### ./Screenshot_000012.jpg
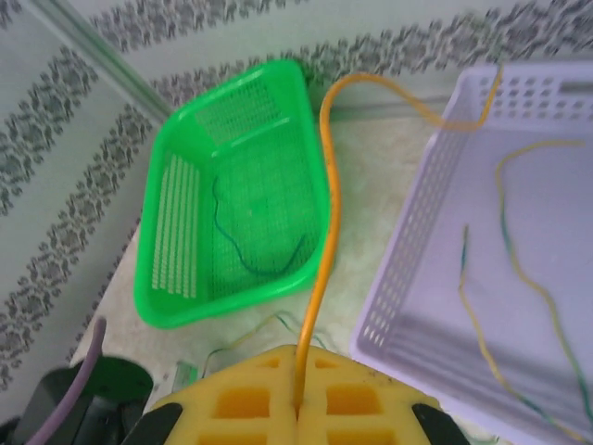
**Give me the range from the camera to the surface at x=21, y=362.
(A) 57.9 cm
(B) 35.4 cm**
(A) 57.9 cm

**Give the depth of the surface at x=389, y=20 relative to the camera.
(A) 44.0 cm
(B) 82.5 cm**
(A) 44.0 cm

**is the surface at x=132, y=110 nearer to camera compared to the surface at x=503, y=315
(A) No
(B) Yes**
(A) No

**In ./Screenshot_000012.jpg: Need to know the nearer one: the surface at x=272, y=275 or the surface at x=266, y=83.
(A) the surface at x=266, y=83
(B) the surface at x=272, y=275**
(B) the surface at x=272, y=275

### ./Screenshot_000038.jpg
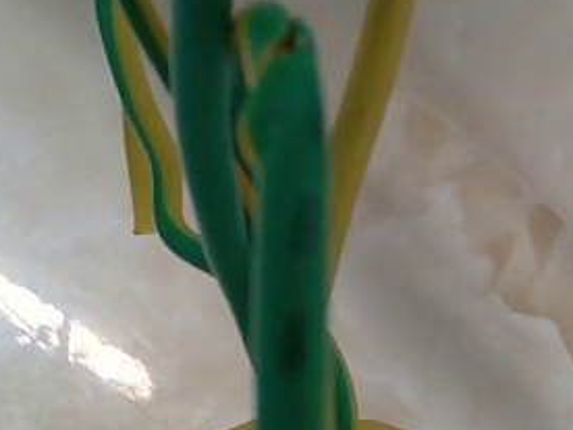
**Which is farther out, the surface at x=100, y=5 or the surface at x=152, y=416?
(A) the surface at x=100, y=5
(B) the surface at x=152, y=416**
(B) the surface at x=152, y=416

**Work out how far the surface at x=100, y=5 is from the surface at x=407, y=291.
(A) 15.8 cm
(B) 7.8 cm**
(B) 7.8 cm

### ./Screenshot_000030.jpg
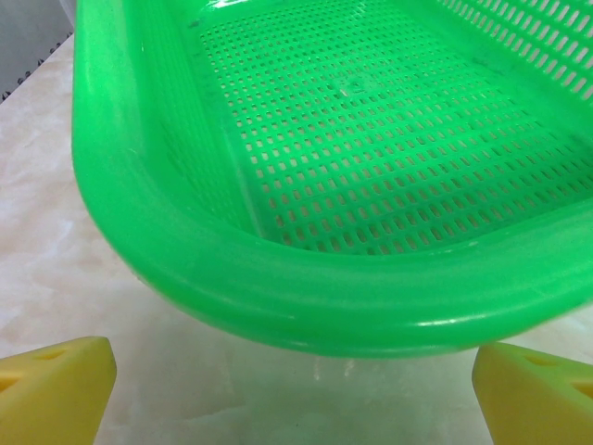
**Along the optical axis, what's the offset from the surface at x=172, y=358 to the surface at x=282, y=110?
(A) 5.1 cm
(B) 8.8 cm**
(B) 8.8 cm

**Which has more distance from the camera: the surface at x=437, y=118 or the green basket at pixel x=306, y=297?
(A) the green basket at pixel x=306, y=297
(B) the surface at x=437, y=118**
(B) the surface at x=437, y=118

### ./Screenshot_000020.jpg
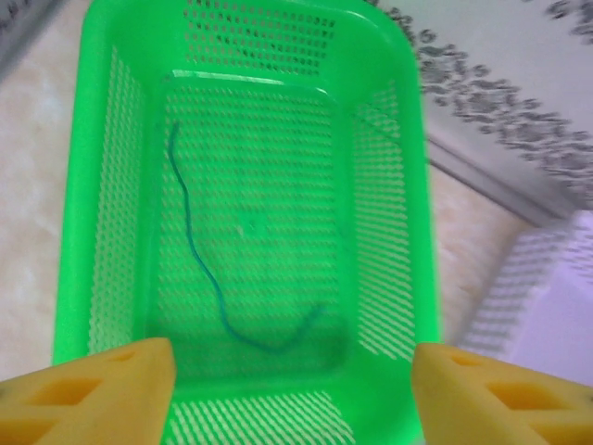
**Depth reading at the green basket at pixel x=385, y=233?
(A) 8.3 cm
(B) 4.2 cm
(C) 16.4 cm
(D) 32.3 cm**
(D) 32.3 cm

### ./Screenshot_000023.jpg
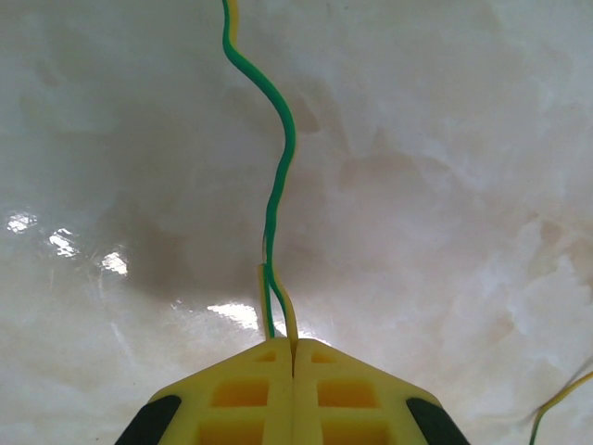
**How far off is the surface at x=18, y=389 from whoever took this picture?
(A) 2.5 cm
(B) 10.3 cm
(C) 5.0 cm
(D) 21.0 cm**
(B) 10.3 cm

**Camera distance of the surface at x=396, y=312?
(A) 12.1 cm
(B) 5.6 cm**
(A) 12.1 cm

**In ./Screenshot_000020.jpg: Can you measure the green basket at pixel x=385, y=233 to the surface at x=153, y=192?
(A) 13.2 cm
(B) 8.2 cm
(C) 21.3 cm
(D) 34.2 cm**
(C) 21.3 cm

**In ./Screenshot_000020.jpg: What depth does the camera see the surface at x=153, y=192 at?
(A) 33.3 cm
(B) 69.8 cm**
(A) 33.3 cm

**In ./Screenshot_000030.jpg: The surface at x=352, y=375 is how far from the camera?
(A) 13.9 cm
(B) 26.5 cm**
(A) 13.9 cm

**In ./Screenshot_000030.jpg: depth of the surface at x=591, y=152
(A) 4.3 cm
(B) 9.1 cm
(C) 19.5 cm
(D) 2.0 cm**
(C) 19.5 cm

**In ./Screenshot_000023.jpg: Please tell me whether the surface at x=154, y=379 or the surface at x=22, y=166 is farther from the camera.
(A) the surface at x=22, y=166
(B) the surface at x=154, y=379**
(B) the surface at x=154, y=379

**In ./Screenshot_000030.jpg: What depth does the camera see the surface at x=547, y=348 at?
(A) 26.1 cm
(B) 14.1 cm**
(B) 14.1 cm

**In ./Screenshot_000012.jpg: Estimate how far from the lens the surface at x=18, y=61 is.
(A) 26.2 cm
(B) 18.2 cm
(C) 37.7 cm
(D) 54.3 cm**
(D) 54.3 cm

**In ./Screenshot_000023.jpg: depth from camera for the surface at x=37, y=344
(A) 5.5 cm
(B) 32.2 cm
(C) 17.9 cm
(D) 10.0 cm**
(D) 10.0 cm

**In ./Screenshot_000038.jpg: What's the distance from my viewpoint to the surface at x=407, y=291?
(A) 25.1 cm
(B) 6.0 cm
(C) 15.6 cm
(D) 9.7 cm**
(C) 15.6 cm

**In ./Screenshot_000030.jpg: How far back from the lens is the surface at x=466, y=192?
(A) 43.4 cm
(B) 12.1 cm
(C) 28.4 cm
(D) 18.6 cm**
(D) 18.6 cm

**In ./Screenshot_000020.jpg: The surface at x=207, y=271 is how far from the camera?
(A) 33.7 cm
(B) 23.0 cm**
(A) 33.7 cm

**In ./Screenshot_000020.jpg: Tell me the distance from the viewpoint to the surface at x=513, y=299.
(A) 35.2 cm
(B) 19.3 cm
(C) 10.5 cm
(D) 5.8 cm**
(A) 35.2 cm

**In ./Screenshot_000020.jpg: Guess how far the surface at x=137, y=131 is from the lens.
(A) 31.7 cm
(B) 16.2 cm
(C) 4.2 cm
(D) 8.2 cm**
(A) 31.7 cm

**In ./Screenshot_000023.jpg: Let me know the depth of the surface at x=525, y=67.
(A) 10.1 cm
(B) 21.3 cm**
(A) 10.1 cm

